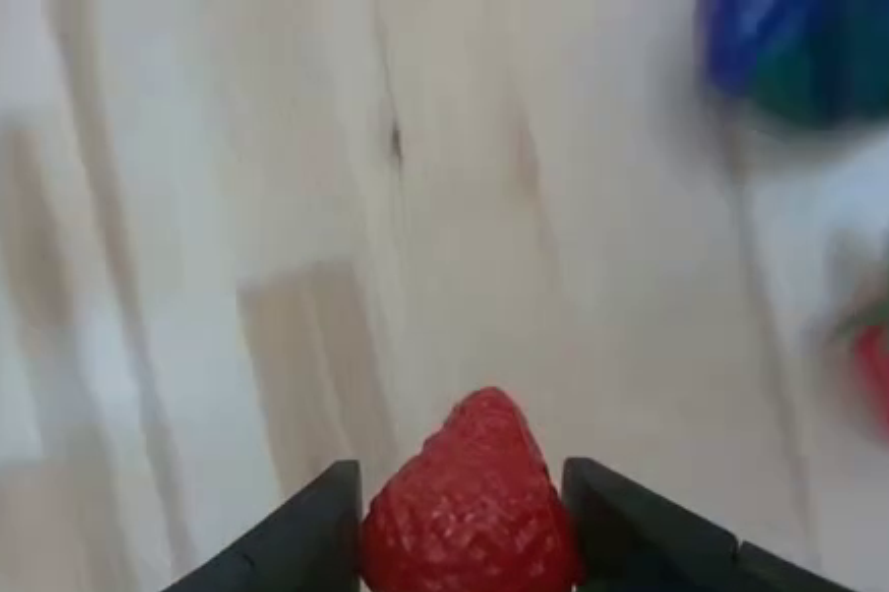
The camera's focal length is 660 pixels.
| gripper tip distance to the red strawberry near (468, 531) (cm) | 2.3 |
